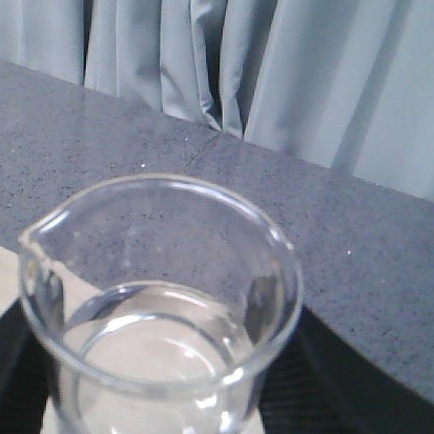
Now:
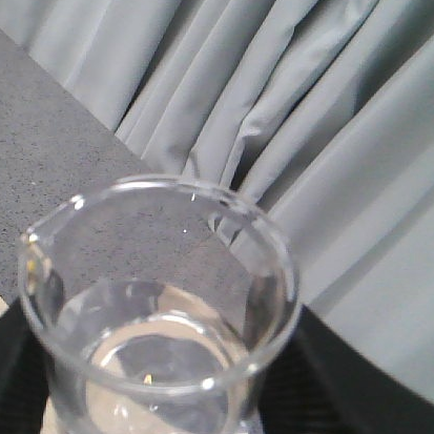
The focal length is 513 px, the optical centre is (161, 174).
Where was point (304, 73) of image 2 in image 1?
out of view
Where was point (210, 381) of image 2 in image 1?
moved
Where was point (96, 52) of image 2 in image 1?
[30, 13]
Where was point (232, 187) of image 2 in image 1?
[211, 77]
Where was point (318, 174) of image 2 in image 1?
[286, 20]
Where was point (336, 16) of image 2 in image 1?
out of view
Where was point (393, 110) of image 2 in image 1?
out of view
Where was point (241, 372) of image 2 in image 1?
moved
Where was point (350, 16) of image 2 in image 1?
out of view
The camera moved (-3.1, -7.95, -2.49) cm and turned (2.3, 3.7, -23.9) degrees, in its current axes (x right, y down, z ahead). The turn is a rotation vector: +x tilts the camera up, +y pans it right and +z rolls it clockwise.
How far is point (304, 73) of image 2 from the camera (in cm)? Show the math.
Same point in image 1: out of view, so can't triangulate
Estimated depth ~ 55.1 cm
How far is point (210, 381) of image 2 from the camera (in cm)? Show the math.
Same point in image 1: it moved, so can't triangulate
Estimated depth ~ 7.7 cm
